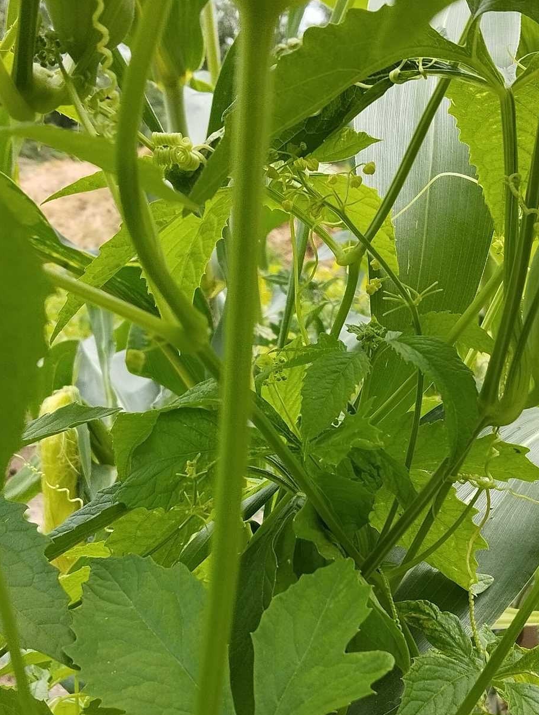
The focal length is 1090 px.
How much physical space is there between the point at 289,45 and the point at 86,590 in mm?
168

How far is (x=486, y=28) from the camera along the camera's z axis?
58cm

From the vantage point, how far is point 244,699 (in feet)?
1.22

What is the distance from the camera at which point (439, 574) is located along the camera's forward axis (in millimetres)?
483

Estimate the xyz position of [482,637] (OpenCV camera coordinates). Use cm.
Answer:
(9, 12, 46)

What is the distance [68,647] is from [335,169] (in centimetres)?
38

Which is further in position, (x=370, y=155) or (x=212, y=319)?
(x=370, y=155)

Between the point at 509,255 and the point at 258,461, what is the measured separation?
11 cm

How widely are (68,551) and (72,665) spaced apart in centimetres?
10

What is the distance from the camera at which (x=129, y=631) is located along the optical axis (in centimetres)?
27

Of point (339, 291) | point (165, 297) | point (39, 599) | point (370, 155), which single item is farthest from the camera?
point (339, 291)

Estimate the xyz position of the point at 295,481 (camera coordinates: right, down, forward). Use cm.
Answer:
(1, 4, 35)

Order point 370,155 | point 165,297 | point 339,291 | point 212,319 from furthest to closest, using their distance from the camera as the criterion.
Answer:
point 339,291 → point 370,155 → point 212,319 → point 165,297

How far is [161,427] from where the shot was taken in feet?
1.14

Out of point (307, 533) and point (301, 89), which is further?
point (307, 533)

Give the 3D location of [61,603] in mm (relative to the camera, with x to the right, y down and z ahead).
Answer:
(-53, 62, 273)

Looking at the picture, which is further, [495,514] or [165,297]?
[495,514]

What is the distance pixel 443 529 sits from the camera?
0.41 m

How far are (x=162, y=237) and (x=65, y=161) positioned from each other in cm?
366

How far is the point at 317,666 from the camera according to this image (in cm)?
26

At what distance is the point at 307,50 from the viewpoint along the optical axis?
280mm

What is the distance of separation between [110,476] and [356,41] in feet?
1.63

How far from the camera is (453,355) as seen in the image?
1.05 ft
